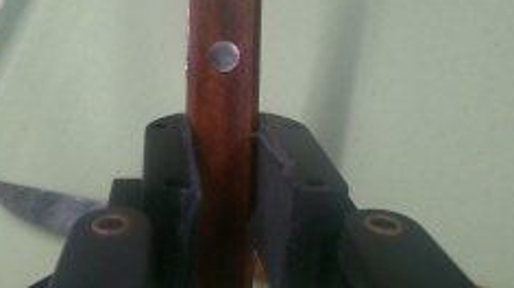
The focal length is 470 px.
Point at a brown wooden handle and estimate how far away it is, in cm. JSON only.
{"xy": [225, 99], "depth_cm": 9.0}
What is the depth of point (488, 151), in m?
0.16
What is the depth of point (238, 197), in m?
0.10
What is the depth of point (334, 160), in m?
0.16
